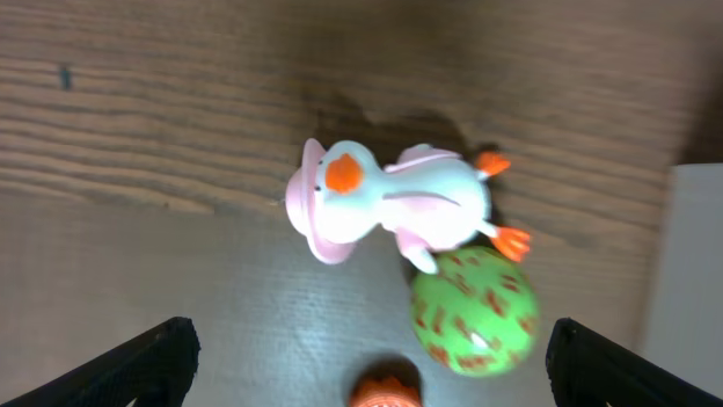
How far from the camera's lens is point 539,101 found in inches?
8.91

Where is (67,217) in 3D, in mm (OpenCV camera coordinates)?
(-181, 9, 231)

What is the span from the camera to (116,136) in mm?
227

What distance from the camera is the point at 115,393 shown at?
69mm

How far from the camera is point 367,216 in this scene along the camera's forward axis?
0.617 ft

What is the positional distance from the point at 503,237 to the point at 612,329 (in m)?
0.119

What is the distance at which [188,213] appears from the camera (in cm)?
23.1

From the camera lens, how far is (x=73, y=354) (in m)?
0.238

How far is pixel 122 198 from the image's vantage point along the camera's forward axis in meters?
0.230

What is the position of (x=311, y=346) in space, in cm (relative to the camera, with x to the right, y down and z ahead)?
(-3.2, 9.1, 23.9)

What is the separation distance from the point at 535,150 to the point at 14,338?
347 mm

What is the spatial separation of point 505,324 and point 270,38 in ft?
0.659

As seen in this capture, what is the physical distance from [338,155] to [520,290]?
0.361 feet

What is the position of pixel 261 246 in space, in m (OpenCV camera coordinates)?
(-0.062, 0.027, 0.233)

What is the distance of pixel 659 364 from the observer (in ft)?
0.738

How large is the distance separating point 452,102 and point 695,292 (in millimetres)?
180

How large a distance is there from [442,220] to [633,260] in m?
0.146

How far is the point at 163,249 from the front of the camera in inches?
9.18
